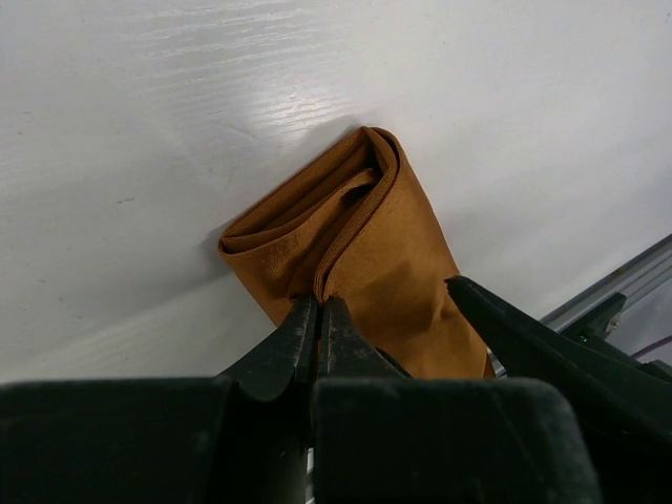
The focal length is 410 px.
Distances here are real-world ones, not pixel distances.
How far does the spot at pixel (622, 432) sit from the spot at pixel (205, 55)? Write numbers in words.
seventeen centimetres
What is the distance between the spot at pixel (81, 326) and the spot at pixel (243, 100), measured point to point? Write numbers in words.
nine centimetres
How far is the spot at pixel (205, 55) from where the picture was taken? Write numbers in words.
twelve centimetres
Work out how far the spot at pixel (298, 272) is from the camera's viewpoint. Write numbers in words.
fifteen centimetres
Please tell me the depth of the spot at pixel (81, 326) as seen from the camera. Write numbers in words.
fourteen centimetres
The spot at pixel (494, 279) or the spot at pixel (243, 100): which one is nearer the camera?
the spot at pixel (243, 100)
